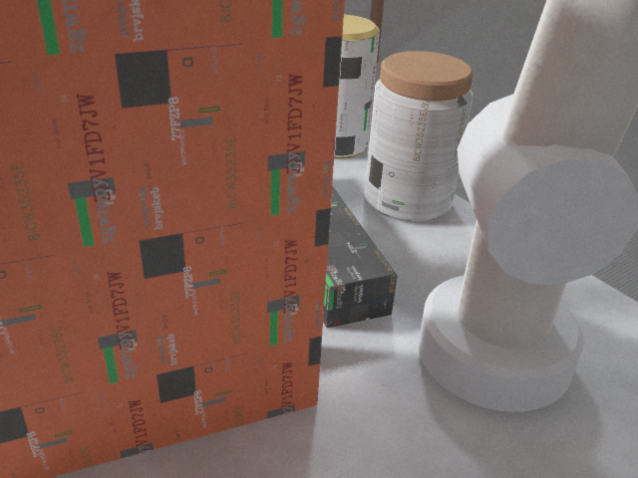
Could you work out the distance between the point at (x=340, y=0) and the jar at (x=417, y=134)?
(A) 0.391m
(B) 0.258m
B
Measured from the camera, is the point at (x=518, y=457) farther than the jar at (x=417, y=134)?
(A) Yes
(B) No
B
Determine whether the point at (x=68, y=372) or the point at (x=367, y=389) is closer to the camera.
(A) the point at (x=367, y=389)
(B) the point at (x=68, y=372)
B
